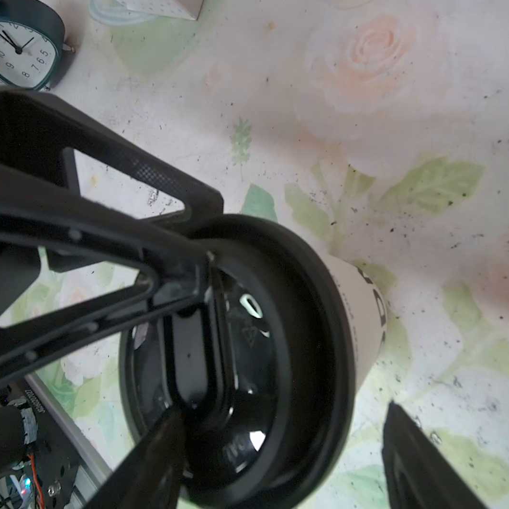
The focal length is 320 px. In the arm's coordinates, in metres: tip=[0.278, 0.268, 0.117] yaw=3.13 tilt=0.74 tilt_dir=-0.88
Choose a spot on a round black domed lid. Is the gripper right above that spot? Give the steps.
Round black domed lid: at (282, 331)
Spot straight below the gripper: (286, 418)
Gap right in the picture ≈ 0.003 m
Gap up in the picture ≈ 0.025 m
Picture right, in the arm's axes = (cos(yaw), sin(yaw)) = (cos(3.13), sin(3.13)) = (-1.000, 0.012)
Picture up, in the arm's axes = (-sin(yaw), cos(yaw)) = (-0.012, -1.000)
Move = gap right * picture right + gap up * picture up = 0.003 * (-1.000, 0.012) + 0.025 * (-0.012, -1.000) = (-0.003, -0.025) m
Goal = tip + move = (0.278, 0.268) + (-0.003, -0.025) = (0.275, 0.243) m
Distance to move = sqrt((-0.003)^2 + (-0.025)^2) = 0.025 m
Lined up (within 0.02 m)? 0.025 >= 0.02, so no
